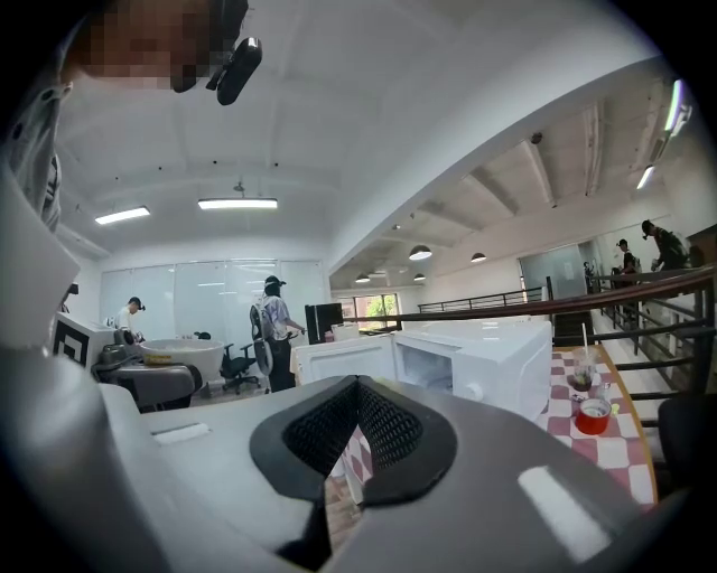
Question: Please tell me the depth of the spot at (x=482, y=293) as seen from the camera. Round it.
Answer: 5.3 meters

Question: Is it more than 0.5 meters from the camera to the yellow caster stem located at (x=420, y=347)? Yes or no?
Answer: This image doesn't seem to have a yellow caster stem in it.

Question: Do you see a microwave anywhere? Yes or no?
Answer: yes

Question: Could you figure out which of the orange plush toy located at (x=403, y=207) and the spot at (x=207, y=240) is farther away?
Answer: I can't find the orange plush toy in this picture.

